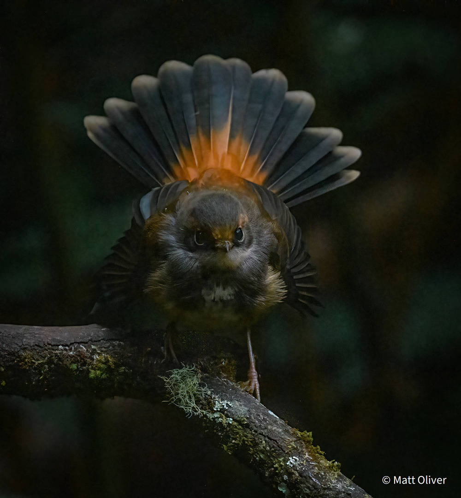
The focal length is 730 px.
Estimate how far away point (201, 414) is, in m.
0.299
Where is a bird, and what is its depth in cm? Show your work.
Position in the image: (218, 194)
Endpoints: (218, 57), (241, 386)
Span in pixels = √((241 − 218)² + (386 − 57)²) = 330 px
True span ≈ 14.5 cm
Distance from the camera = focal length × true span ÷ span in pixels = 730 × 14.5 ÷ 330 = 32.1 cm
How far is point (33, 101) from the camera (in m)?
0.307
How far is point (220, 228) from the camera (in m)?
0.294
